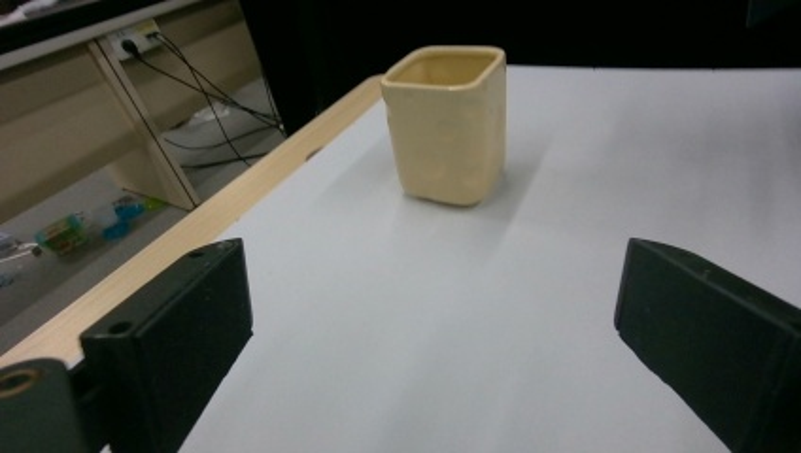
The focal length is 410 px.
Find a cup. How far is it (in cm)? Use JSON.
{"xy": [446, 121], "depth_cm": 30.1}
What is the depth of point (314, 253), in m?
0.34
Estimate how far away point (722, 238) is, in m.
0.29
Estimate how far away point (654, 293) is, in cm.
7.8
